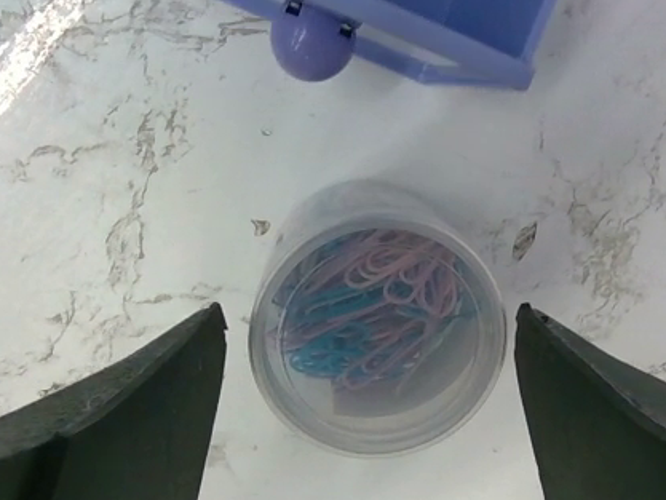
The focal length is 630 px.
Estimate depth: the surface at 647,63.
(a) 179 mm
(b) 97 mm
(a) 179 mm
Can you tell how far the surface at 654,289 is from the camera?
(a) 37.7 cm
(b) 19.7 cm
(b) 19.7 cm
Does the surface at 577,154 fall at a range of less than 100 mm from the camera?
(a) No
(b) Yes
(a) No
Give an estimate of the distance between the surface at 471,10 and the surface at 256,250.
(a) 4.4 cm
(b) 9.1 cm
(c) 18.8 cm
(b) 9.1 cm
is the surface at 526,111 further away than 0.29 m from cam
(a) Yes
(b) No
(b) No
